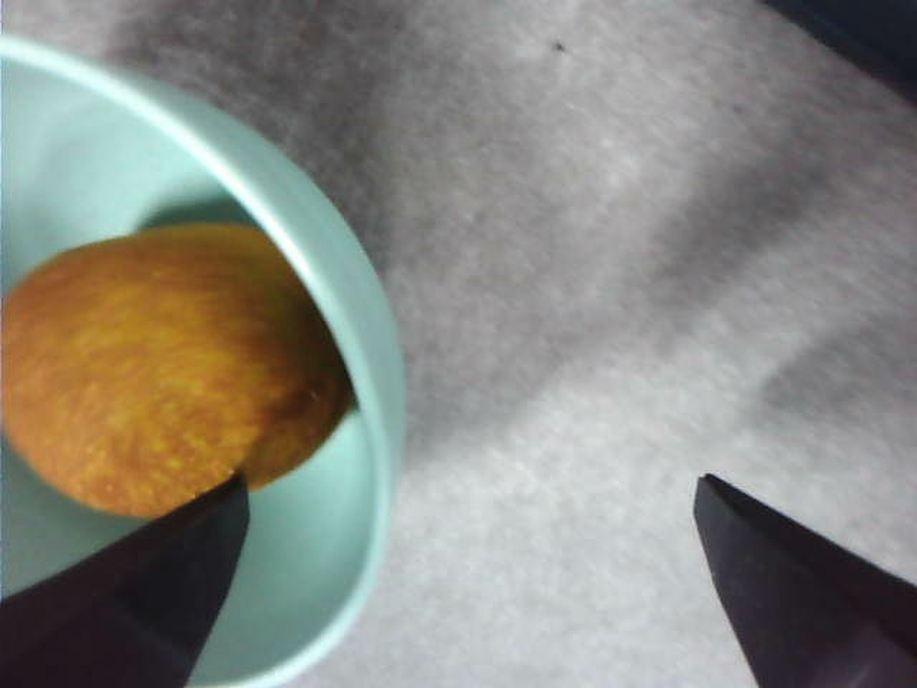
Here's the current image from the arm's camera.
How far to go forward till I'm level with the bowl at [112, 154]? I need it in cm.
about 3.9 centimeters
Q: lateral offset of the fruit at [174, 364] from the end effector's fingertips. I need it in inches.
left 2.1 inches
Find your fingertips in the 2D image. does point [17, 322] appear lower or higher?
higher
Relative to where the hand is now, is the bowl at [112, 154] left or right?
left
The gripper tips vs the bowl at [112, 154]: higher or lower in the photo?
lower
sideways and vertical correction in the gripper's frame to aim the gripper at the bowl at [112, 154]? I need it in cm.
left 7.7 centimeters; up 6.0 centimeters
